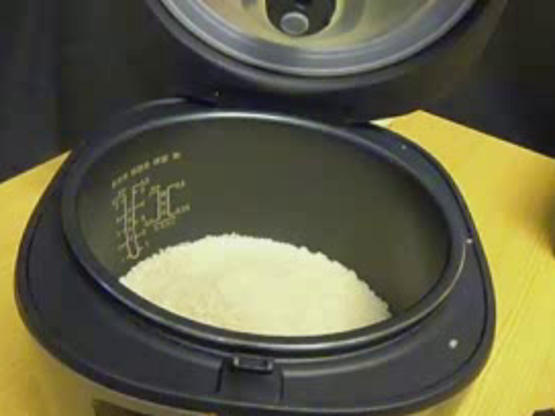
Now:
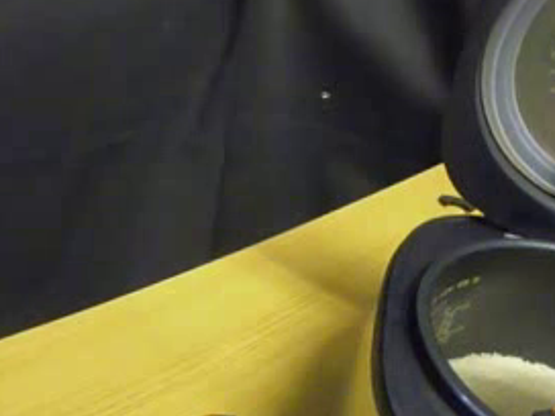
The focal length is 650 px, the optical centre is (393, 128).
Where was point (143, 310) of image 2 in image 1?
out of view
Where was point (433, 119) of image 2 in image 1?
hidden
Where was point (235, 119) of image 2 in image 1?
[65, 59]
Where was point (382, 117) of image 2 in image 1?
hidden
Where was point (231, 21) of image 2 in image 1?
out of view
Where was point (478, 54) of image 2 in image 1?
out of view
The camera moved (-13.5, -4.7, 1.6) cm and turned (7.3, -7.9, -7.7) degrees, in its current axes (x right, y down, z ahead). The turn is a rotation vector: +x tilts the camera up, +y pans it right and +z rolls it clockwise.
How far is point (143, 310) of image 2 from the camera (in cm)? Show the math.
Match in image 1: out of view, so can't triangulate
Depth ≈ 42.8 cm
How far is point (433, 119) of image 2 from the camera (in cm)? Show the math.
Match in image 1: hidden, so can't triangulate
Depth ≈ 94.5 cm
